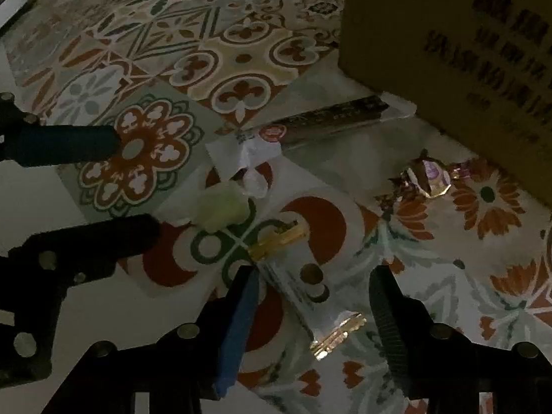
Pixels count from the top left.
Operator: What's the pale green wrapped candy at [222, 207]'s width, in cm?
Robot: About 2.0 cm, judging by the image.
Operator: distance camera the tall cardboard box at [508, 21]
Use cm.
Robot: 9.5 cm or so.
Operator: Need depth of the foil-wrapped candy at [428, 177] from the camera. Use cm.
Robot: The camera is 13.8 cm from the foil-wrapped candy at [428, 177].
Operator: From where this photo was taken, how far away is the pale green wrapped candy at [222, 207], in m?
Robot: Approximately 0.136 m.
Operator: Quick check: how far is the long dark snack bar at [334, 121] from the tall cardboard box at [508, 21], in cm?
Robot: Around 9.9 cm, point to point.
